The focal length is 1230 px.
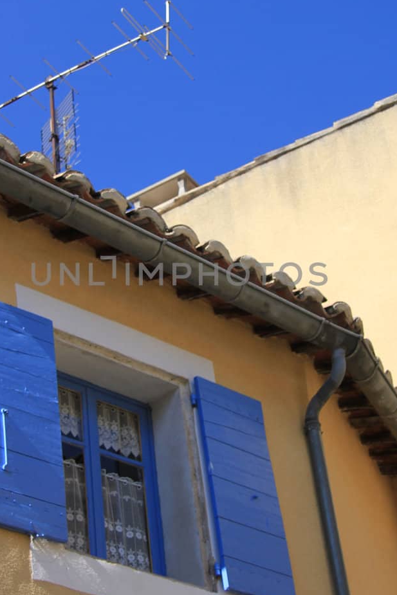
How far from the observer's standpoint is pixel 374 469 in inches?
331

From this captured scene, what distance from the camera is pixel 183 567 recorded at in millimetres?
6100

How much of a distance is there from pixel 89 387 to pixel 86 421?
228mm

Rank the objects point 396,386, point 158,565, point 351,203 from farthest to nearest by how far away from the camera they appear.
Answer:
point 351,203, point 396,386, point 158,565

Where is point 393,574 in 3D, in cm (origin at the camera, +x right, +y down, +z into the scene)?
(125, 178, 797)

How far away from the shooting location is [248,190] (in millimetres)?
10929

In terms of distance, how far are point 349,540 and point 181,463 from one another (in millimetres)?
1490

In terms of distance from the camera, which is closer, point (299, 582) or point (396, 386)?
point (299, 582)

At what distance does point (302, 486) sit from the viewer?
275 inches

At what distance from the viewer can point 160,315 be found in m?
6.77

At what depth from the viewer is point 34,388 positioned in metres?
5.66

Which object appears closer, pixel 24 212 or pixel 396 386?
pixel 24 212

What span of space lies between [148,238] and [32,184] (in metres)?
0.77

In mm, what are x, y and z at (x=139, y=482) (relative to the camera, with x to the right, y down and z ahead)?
(-302, 951, 6350)

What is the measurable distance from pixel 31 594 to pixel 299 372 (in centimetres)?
288

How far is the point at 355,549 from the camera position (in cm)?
738

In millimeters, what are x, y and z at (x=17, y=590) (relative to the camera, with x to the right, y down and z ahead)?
(-741, 1199, 5046)

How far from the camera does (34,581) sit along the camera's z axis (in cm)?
513

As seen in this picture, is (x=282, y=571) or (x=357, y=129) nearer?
(x=282, y=571)

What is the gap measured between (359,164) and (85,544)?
5.47 meters

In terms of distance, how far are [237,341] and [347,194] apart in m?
3.43

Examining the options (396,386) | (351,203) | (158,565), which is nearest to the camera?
(158,565)

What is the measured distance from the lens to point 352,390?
25.5ft
